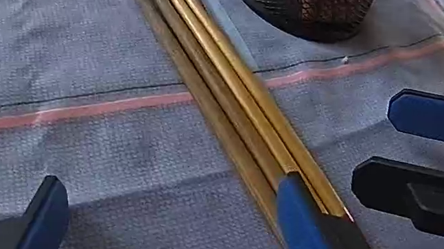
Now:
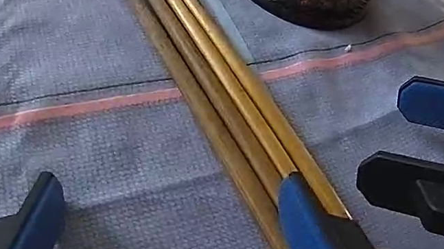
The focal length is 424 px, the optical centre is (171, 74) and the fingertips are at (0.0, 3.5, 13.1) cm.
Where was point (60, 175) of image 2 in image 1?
[80, 170]
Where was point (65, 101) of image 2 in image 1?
[84, 102]
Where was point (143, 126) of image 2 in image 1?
[157, 126]
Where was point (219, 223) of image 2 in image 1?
[229, 217]
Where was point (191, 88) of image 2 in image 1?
[202, 92]
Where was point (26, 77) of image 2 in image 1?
[46, 78]
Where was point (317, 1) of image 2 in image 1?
[317, 14]
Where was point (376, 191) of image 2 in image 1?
[369, 194]
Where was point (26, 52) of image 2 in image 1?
[45, 54]
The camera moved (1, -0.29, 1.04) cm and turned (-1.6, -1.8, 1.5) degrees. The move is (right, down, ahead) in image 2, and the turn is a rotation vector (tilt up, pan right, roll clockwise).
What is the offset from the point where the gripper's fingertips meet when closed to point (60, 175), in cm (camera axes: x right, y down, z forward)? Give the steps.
Same point in image 1: (80, 170)
Lens distortion: small
Without the rotation = (80, 170) rotated by (1.6, 1.8, -1.5) degrees = (97, 159)
Shift in x = 97 - 60 = 37 px
Pixels from centre = 97 - 171 = -74 px
Depth = (focal length × move right - pixels from centre × move ahead) / shift = (424 × 1 - (-74) × 1.04) / 37 = (424 - (-76.96)) / 37 = 500.96 / 37 = 13.5 cm
Right of the camera ≈ -3.7 cm
Down from the camera ≈ 3.4 cm
From the fingertips = (right, down, depth) - fingertips = (-3.7, 3.4, 13.5) - (0.0, 3.5, 13.1) = (-3.7, -0.1, 0.4) cm
Between the fingers? maybe
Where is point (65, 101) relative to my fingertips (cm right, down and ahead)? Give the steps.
Same point in image 1: (84, 102)
Lens distortion: small
Without the rotation = (84, 102) rotated by (1.6, 1.8, -1.5) degrees = (99, 92)
Shift in x = 99 - 65 = 34 px
Pixels from centre = 99 - 171 = -72 px
Depth = (focal length × move right - pixels from centre × move ahead) / shift = (424 × 1 - (-72) × 1.04) / 34 = (424 - (-74.88)) / 34 = 498.88 / 34 = 14.7 cm
Right of the camera = (x - centre x) × depth / focal length = (65 - 171) × 14.7 / 424 = -3.7 cm
Down from the camera = (y - centre y) × depth / focal length = (101 - 74) × 14.7 / 424 = 0.9 cm
From the fingertips = (right, down, depth) - fingertips = (-3.7, 0.9, 14.7) - (0.0, 3.5, 13.1) = (-3.7, -2.6, 1.6) cm
Between the fingers? no
